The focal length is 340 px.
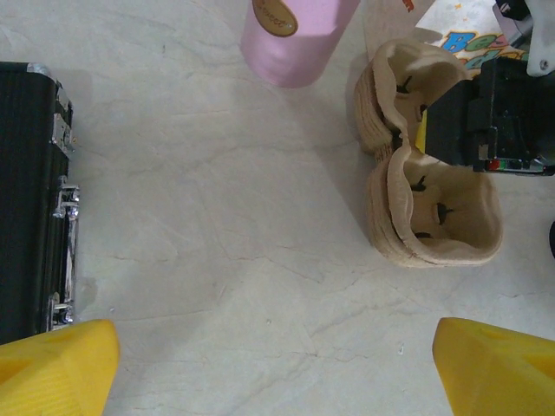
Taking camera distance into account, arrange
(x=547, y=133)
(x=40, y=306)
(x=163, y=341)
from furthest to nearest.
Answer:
1. (x=163, y=341)
2. (x=40, y=306)
3. (x=547, y=133)

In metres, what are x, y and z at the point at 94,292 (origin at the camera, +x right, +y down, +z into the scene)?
(-0.153, 0.072, 0.291)

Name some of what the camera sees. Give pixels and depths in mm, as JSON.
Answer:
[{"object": "black case", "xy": [30, 199], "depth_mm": 241}, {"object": "carrier", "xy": [434, 217], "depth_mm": 326}]

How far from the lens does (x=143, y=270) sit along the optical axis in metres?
0.304

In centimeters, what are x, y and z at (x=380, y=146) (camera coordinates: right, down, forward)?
(10.8, -6.3, 34.2)

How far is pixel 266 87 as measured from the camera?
15.27 inches

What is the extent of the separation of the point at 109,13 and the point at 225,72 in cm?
14.2

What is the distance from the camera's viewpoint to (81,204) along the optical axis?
30.9 centimetres

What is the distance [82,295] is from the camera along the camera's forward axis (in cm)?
28.8

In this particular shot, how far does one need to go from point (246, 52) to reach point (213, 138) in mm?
111

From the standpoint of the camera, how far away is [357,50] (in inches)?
17.08

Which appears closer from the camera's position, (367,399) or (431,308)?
(367,399)

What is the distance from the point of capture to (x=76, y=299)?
28.6 cm

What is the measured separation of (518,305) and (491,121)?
0.279m

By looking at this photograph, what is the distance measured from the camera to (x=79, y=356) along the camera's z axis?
77mm

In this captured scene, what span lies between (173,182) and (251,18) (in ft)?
0.601

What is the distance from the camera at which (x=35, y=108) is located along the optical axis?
0.839 feet

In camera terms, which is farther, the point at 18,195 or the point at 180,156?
the point at 180,156
